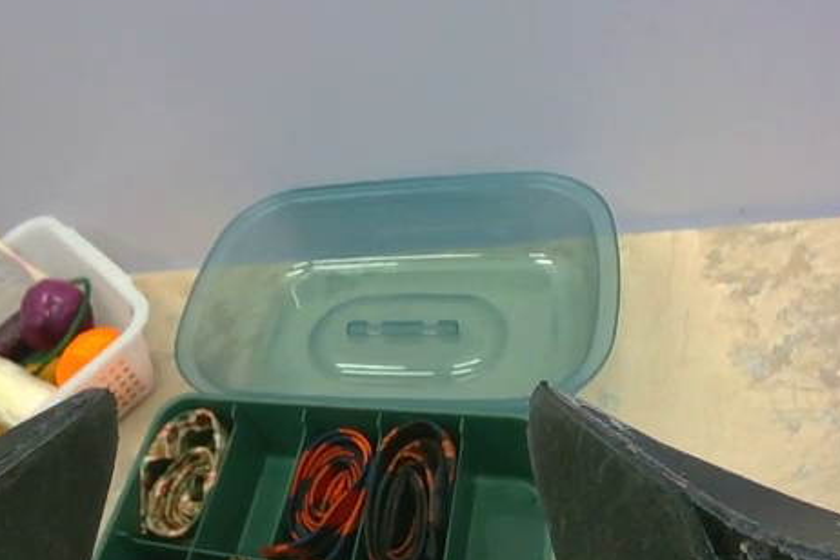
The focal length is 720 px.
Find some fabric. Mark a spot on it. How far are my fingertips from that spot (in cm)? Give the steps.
Where the fingertips would meet: at (318, 402), depth ≈ 14.9 cm
Fabric: at (184, 459), depth ≈ 56.2 cm
Forward = object depth - fingertip depth = 56.2 - 14.9 = 41.3 cm
Right of the fingertips ≈ -10.9 cm
Down from the fingertips ≈ 9.4 cm
Distance = sqrt(forward^2 + right^2 + down^2) = sqrt(41.3^2 + (-10.9)^2 + 9.4^2) = 43.7 cm
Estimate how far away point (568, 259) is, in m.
0.628
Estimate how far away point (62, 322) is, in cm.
70.3
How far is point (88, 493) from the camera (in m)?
0.130
